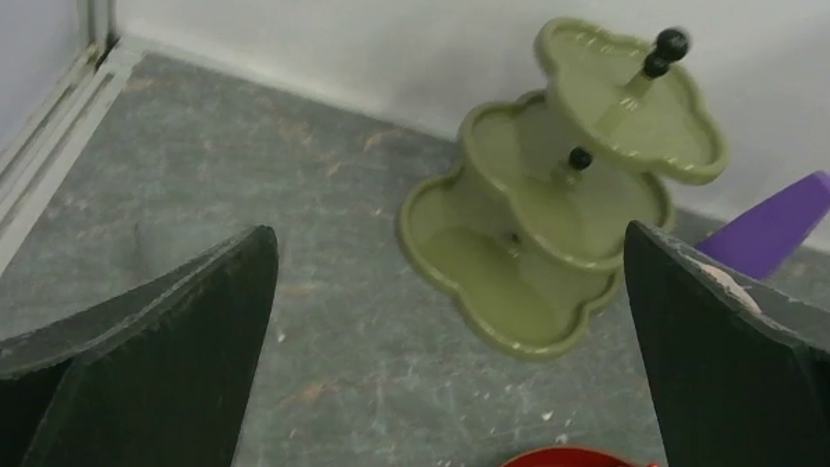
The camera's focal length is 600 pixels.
end effector lateral offset to the green stand at x=513, y=223 (cm; use signs: + is right)	5.7
jaw tips to the green stand at x=513, y=223 forward along the gripper's pointing direction (cm)	22.7
